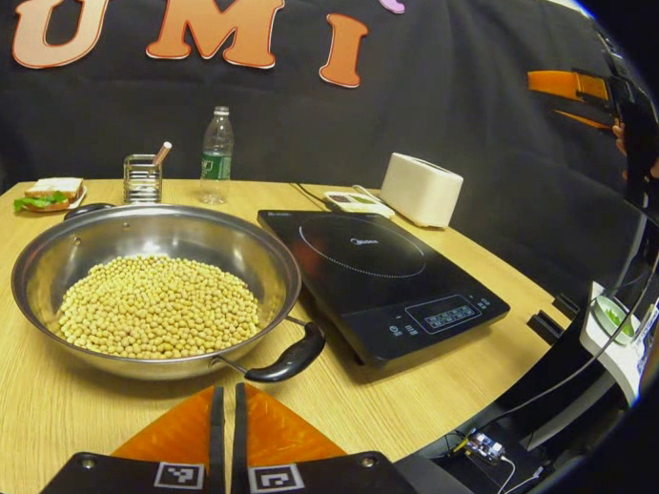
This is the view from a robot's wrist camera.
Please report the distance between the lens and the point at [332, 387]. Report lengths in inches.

~10.8 in

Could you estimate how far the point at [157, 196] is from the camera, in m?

~0.528 m

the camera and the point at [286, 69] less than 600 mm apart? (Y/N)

N

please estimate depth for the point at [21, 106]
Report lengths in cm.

~42.3 cm

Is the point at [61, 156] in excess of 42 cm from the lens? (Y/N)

Y

